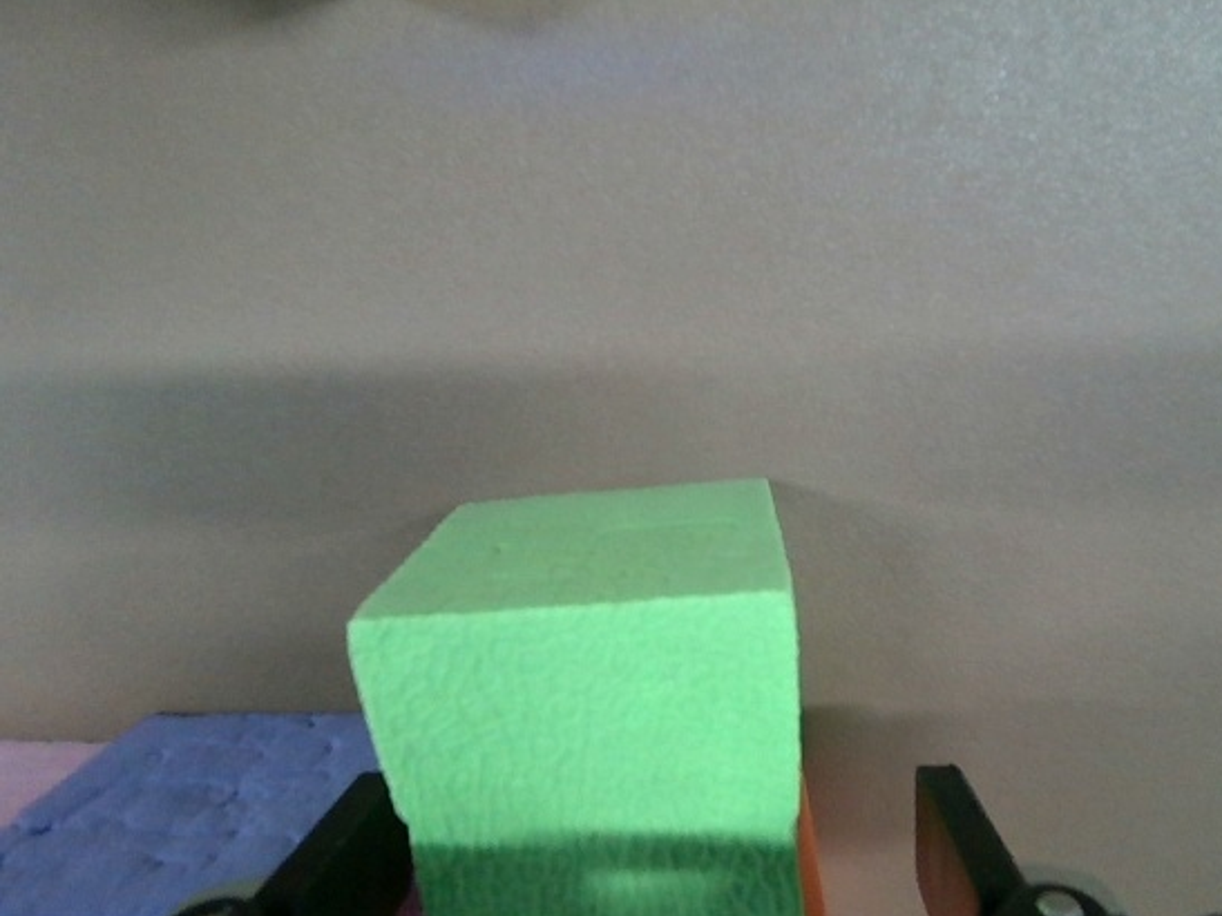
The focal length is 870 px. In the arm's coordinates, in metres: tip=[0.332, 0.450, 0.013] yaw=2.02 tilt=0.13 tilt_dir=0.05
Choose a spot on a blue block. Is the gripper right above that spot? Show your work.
Blue block: at (191, 805)
Where the gripper would land: (663, 778)
Error right in the picture ≈ -0.080 m
Error up in the picture ≈ 0.005 m, ignoring height (the point only appears below the landing spot because of the viewpoint)
Picture right, in the arm's axes = (cos(yaw), sin(yaw)) = (cos(2.02), sin(2.02)) = (-0.434, 0.901)
Picture up, in the arm's axes = (-sin(yaw), cos(yaw)) = (-0.901, -0.434)
Move = error right · picture right + error up · picture up = -0.080 · (-0.434, 0.901) + 0.005 · (-0.901, -0.434) = (0.030, -0.074) m
Goal = tip + move = (0.332, 0.450) + (0.030, -0.074) = (0.362, 0.376) m
Distance to move = √(0.030² + (-0.074)²) = 0.080 m
Lined up (within 0.02 m)? 0.080 ≥ 0.02, so no
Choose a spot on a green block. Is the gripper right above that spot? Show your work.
Green block: at (577, 660)
Where the gripper would land: (663, 778)
Error right in the picture ≈ -0.006 m
Error up in the picture ≈ 0.044 m
Picture right, in the arm's axes = (cos(yaw), sin(yaw)) = (cos(2.02), sin(2.02)) = (-0.434, 0.901)
Picture up, in the arm's axes = (-sin(yaw), cos(yaw)) = (-0.901, -0.434)
Move = error right · picture right + error up · picture up = -0.006 · (-0.434, 0.901) + 0.044 · (-0.901, -0.434) = (-0.037, -0.025) m
Goal = tip + move = (0.332, 0.450) + (-0.037, -0.025) = (0.295, 0.425) m
Distance to move = √((-0.037)² + (-0.025)²) = 0.045 m
Lined up (within 0.02 m)? 0.045 ≥ 0.02, so no
